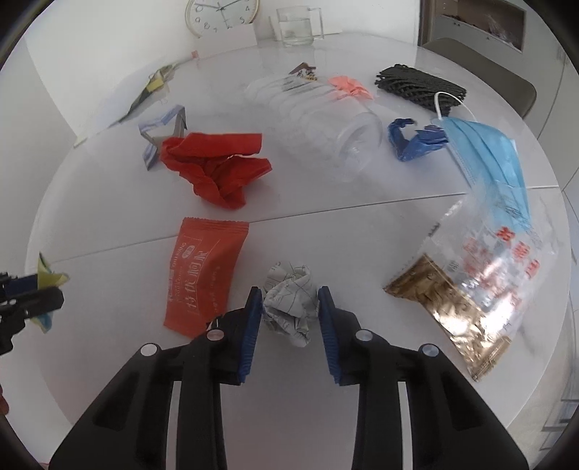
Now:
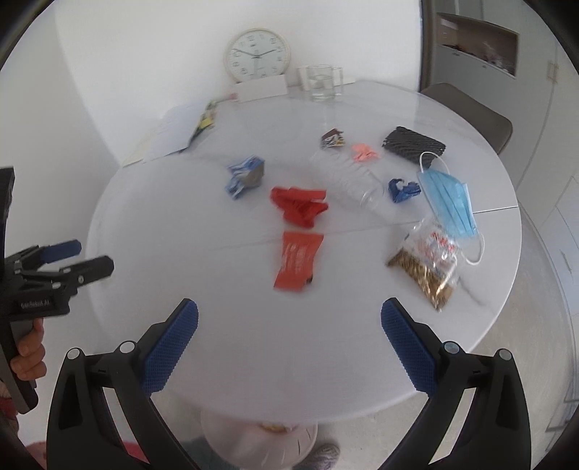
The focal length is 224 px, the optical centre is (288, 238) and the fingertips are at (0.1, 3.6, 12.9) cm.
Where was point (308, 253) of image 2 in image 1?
[215, 264]
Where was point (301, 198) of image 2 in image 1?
[213, 152]
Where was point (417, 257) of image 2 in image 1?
[458, 280]
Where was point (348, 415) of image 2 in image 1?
out of view
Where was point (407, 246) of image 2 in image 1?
[435, 252]
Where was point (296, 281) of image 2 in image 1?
[190, 323]
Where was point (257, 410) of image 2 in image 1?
out of view
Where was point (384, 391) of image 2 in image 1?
out of view
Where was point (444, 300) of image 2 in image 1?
[493, 362]
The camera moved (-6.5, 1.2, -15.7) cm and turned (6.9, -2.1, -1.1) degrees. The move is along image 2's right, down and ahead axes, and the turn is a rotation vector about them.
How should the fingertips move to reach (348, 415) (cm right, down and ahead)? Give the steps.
In image 1: out of view, so can't triangulate
Estimated depth ≈ 17.7 cm
Right of the camera ≈ 6.4 cm
Down from the camera ≈ 19.0 cm
From the fingertips = (right, down, depth) - fingertips = (6.4, 19.0, 17.7) - (0.1, 3.6, 12.9) = (6.3, 15.4, 4.8) cm
Between the fingers? no
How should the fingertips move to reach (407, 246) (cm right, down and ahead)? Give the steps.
In image 1: (435, 252)
Lens distortion: significant, but it mostly cancels in the depth
Without the rotation = (435, 252) rotated by (-6.9, 2.1, 1.1) degrees = (449, 283)
Disparity in x = 449 - 407 = 42 px
Pixels from centre = 449 - 288 = 161 px
Depth = (focal length * move right - pixels from centre * move ahead) / disparity = (224 * (-6.5) - 161 * (-15.7)) / 42 = (-1456 - (-2527.7)) / 42 = 1071.7 / 42 = 25.5 cm
Right of the camera ≈ 15.0 cm
Down from the camera ≈ 1.0 cm
From the fingertips = (right, down, depth) - fingertips = (15.0, 1.0, 25.5) - (0.1, 3.6, 12.9) = (14.9, -2.6, 12.6) cm
Between the fingers? no
